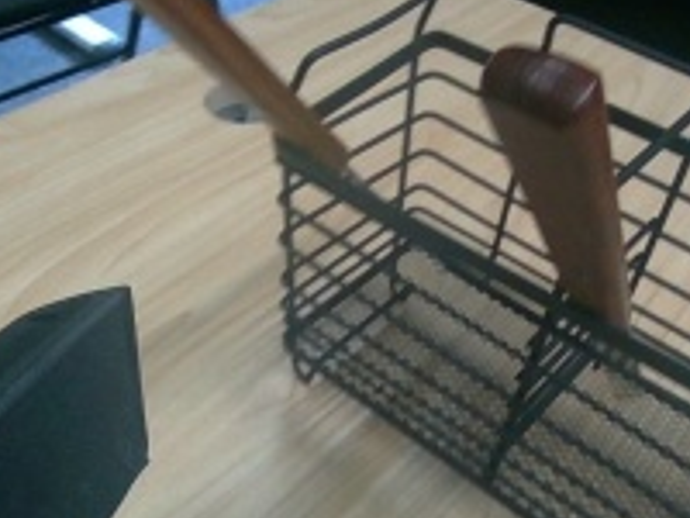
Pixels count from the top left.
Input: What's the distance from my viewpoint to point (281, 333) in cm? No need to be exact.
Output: 33
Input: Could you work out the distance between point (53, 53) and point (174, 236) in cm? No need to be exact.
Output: 138
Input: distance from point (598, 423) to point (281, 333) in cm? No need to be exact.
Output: 14
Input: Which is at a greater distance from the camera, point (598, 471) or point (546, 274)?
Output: point (546, 274)
